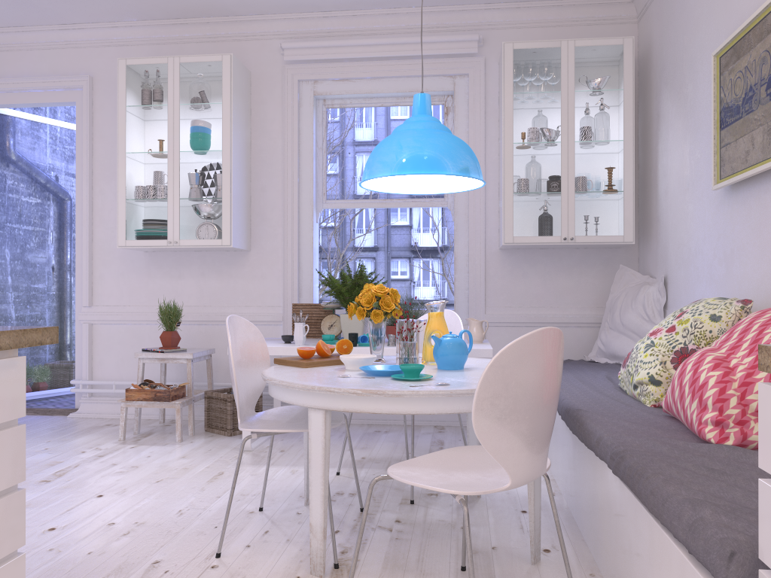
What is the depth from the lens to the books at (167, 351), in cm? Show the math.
Edge pixels: (141, 350), (187, 350)
Actual span across the line of sight ≈ 30.6 cm
Apparent span = 187 - 141 = 46 px
Focal length ≈ 670 px
Distance from the camera = focal length · actual span / apparent span = 670 · 30.6 / 46 = 445.7 cm
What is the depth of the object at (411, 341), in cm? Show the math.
Edge pixels: (411, 318), (411, 363)
Actual span across the line of sight ≈ 19.1 cm
Apparent span = 363 - 318 = 45 px
Distance from the camera = focal length · actual span / apparent span = 670 · 19.1 / 45 = 284.4 cm
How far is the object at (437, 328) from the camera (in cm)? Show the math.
Edge pixels: (438, 301), (433, 362)
Actual span across the line of sight ≈ 26.0 cm
Apparent span = √((438 - 433)² + (362 - 301)²) = 61 px
Distance from the camera = focal length · actual span / apparent span = 670 · 26.0 / 61 = 285.6 cm
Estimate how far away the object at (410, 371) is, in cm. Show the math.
Edge pixels: (399, 366), (424, 367)
Actual span across the line of sight ≈ 8.6 cm
Apparent span = √((424 - 399)² + (367 - 366)²) = 25 px
Distance from the camera = focal length · actual span / apparent span = 670 · 8.6 / 25 = 230.5 cm
